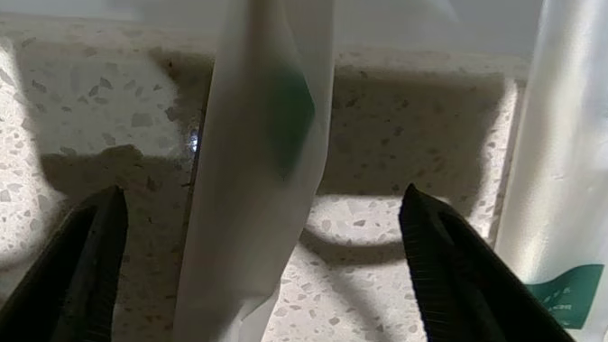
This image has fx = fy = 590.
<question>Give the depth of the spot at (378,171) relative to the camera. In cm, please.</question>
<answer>approximately 15.6 cm</answer>
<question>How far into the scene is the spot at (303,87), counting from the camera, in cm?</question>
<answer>approximately 12.0 cm</answer>
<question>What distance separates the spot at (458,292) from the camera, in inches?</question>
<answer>approximately 4.2 in</answer>
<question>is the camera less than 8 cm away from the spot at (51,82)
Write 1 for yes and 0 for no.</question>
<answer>0</answer>
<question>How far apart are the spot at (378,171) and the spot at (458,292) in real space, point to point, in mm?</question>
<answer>approximately 53 mm</answer>
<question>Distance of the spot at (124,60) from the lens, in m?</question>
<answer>approximately 0.130 m</answer>
